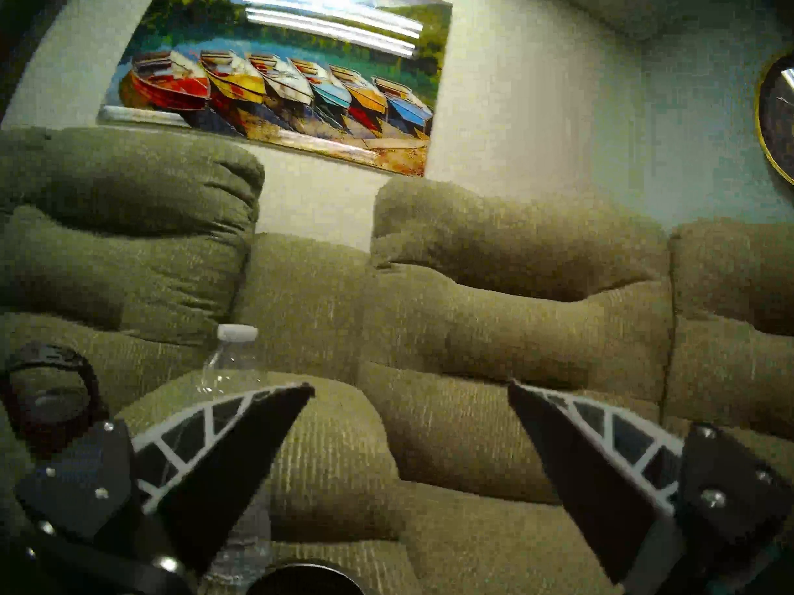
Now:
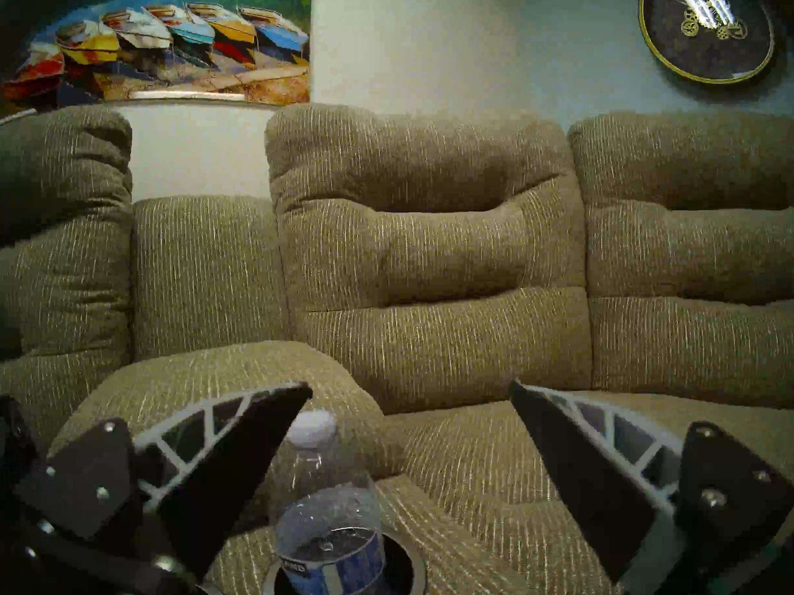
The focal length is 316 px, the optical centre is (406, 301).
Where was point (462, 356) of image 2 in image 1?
[507, 446]
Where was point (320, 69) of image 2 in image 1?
[438, 145]
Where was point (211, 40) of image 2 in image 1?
[347, 105]
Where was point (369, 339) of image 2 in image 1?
[420, 403]
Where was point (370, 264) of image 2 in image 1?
[437, 331]
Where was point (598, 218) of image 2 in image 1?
[684, 331]
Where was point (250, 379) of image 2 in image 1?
hidden
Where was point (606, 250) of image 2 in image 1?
[687, 366]
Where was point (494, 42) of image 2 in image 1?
[610, 134]
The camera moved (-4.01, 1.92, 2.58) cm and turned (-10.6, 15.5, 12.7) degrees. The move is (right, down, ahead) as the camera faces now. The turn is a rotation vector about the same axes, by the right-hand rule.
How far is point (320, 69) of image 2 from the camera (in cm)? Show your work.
Match in image 1: (438, 145)
Lens distortion: too large to triangulate
Depth by eye ~ 97.1 cm
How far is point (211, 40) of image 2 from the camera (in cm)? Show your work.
Match in image 1: (347, 105)
Lens distortion: too large to triangulate
Depth by eye ~ 77.6 cm
